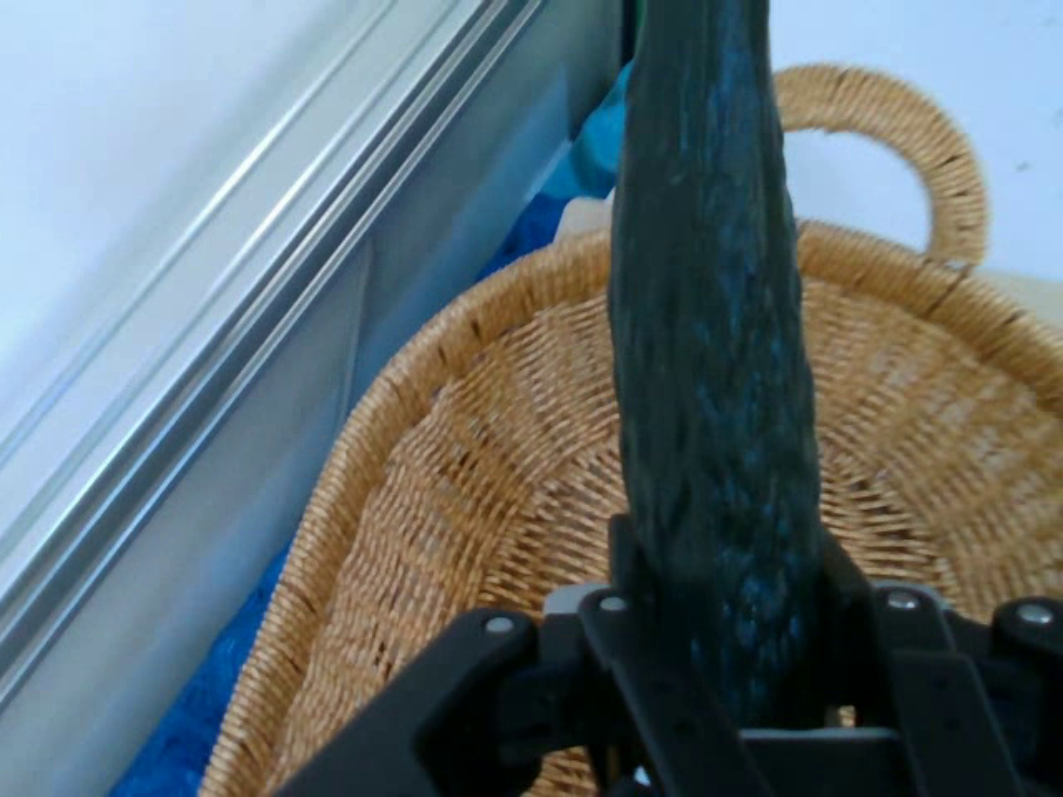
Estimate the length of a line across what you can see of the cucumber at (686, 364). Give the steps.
Real size ≈ 2.8 cm
Endpoints: (613, 368), (805, 359)
Apparent size = sqrt((805 - 613)^2 + (368 - 359)^2) = 192 px
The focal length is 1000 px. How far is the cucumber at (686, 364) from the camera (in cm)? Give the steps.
Depth = focal length * real size / apparent size = 1000 * 2.8 / 192 = 14.6 cm
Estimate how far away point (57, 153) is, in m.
0.476
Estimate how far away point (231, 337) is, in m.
0.473
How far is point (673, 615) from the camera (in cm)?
14.8
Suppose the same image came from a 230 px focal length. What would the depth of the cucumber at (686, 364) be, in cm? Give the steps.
Depth = focal length * real size / apparent size = 230 * 2.8 / 192 = 3.4 cm
